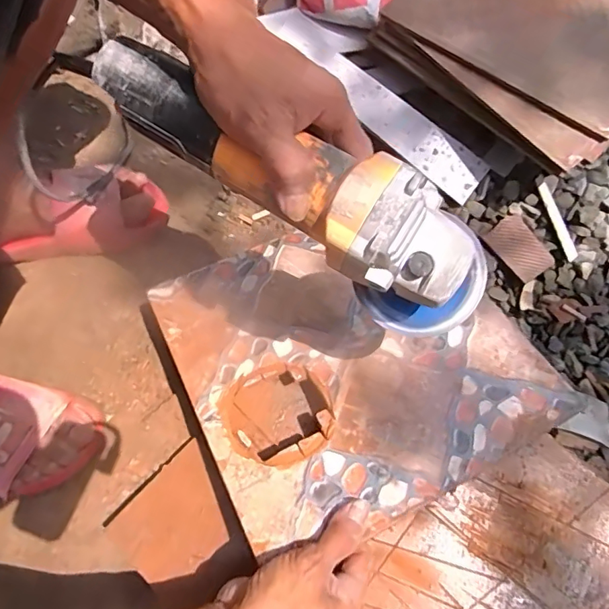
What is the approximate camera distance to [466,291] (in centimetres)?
34.1

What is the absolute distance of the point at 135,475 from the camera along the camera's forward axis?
450 mm

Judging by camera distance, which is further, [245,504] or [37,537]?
[37,537]

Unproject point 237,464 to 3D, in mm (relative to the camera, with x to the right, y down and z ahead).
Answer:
(-54, 128, 387)

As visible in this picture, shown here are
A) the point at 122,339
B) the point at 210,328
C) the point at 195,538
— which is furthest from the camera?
the point at 122,339

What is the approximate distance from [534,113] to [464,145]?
0.307ft

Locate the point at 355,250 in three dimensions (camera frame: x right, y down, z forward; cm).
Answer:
(2.9, -3.1, 27.3)

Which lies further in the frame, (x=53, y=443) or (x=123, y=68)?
(x=53, y=443)

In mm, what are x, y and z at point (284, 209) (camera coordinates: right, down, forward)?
(-12, -56, 284)

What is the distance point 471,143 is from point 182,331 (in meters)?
0.451

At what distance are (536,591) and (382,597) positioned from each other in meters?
0.129

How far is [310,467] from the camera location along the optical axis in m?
0.384

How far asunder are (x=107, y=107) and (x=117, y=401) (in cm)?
40.9

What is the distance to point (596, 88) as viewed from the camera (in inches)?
20.69

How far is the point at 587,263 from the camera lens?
0.599 metres

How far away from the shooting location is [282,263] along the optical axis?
1.662 ft

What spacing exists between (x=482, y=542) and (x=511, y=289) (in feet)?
1.004

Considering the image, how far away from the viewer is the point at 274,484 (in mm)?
378

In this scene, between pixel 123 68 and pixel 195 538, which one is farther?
pixel 195 538

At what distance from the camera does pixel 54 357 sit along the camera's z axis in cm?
52.2

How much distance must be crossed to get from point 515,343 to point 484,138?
0.325 meters

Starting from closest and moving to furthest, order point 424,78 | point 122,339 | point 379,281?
point 379,281 < point 122,339 < point 424,78

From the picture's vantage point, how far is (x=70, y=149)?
0.628 metres
